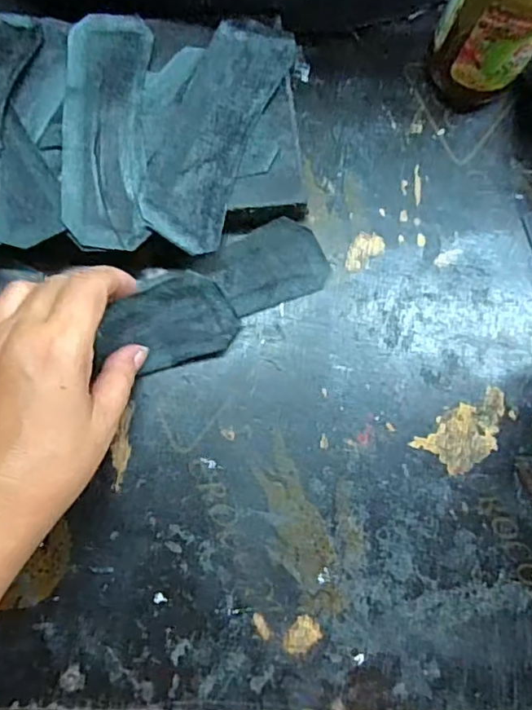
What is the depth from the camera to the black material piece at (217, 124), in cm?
34.2
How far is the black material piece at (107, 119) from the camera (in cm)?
33.3
